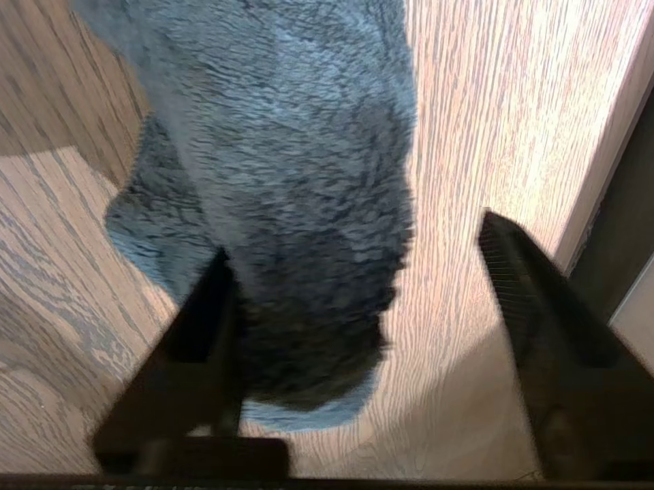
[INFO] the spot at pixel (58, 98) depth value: 16.1 centimeters
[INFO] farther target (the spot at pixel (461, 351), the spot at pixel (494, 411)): the spot at pixel (494, 411)
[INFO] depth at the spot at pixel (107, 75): 16.2 centimeters
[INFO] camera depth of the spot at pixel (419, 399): 51.0 centimeters
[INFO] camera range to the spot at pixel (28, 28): 14.4 centimeters
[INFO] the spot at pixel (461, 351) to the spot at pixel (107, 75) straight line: 41.3 centimeters
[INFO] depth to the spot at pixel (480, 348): 47.7 centimeters
